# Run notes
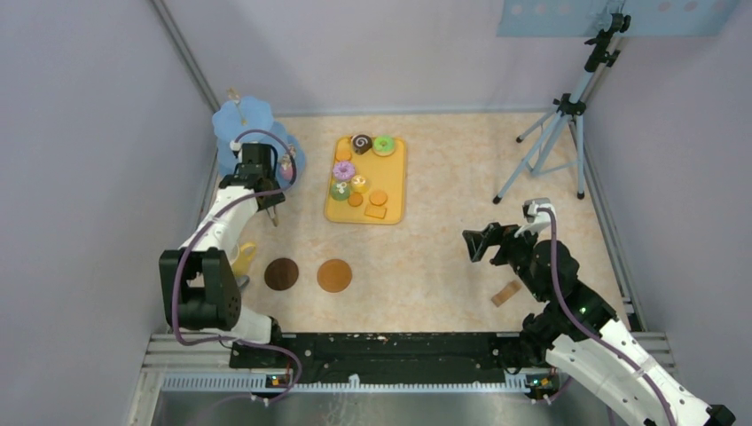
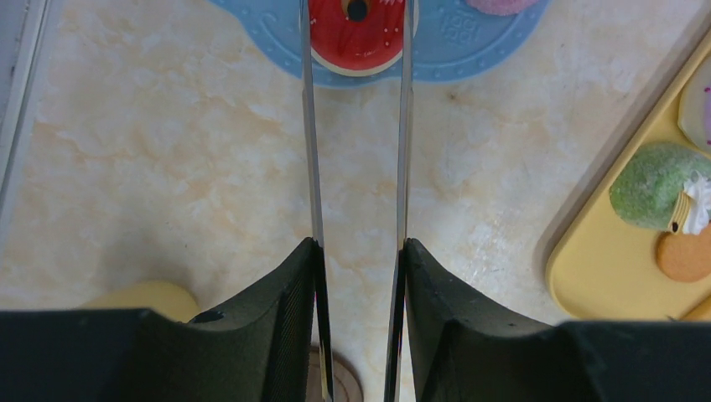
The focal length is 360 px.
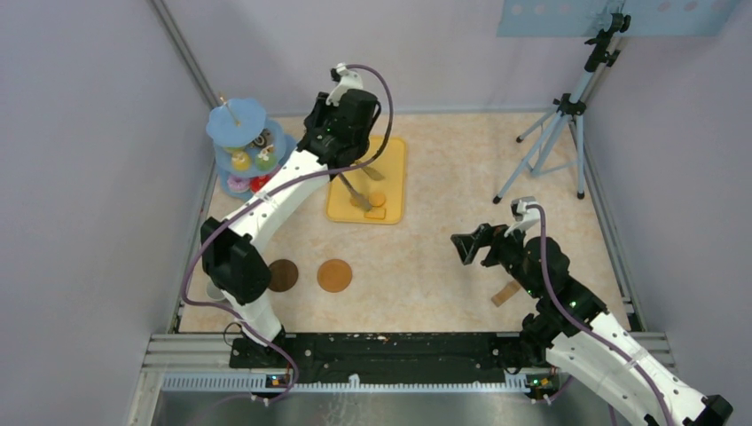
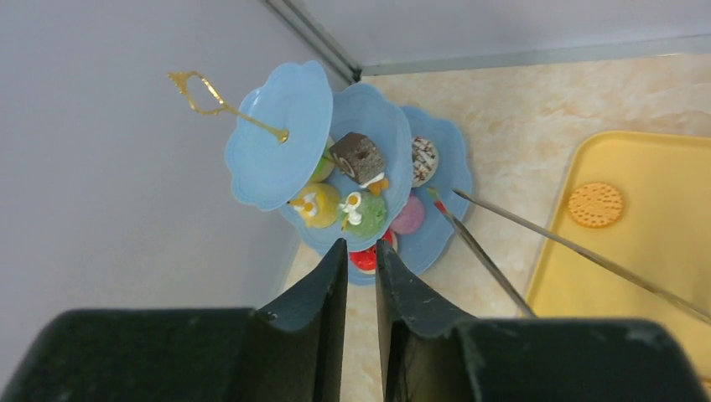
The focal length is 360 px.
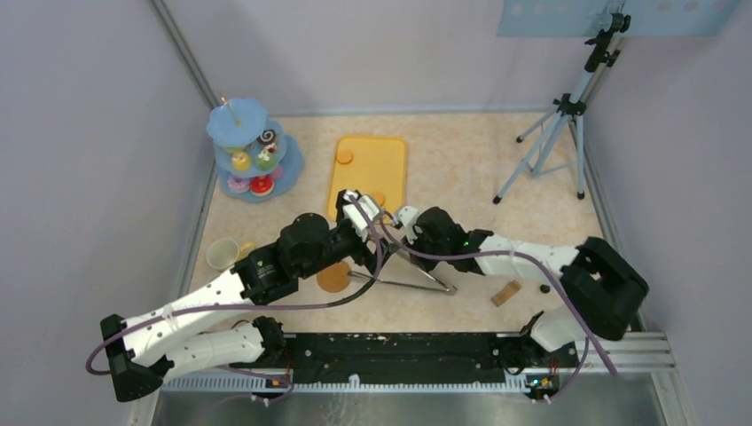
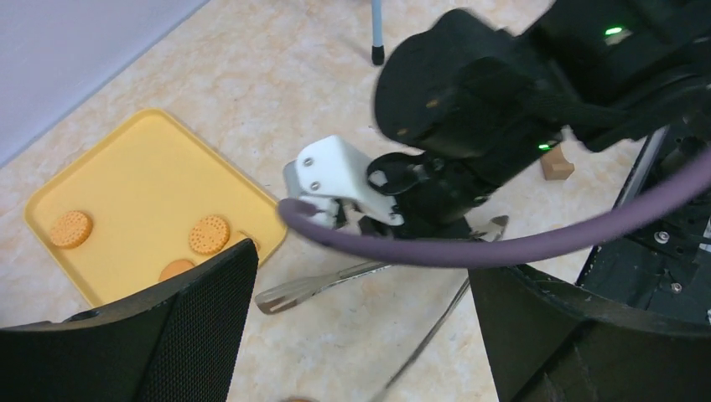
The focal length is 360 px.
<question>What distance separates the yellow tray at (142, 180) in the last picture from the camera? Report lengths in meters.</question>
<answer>0.478</answer>
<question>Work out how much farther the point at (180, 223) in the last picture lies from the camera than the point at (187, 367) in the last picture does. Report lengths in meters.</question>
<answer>0.357</answer>
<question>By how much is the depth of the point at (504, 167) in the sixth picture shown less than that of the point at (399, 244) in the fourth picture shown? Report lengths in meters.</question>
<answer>0.256</answer>
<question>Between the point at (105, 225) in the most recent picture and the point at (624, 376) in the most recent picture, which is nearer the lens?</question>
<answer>point at (624, 376) in the most recent picture</answer>
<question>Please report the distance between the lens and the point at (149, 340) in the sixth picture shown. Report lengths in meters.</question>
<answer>0.073</answer>
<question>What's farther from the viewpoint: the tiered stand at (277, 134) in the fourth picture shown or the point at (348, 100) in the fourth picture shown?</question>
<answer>point at (348, 100) in the fourth picture shown</answer>
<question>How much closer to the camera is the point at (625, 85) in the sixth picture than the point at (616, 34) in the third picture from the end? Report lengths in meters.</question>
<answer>0.246</answer>
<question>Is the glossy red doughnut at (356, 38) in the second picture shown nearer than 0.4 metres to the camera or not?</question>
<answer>yes</answer>
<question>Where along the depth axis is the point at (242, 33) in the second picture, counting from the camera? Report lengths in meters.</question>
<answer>0.220</answer>
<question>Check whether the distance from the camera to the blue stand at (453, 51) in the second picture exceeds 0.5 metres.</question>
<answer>no</answer>
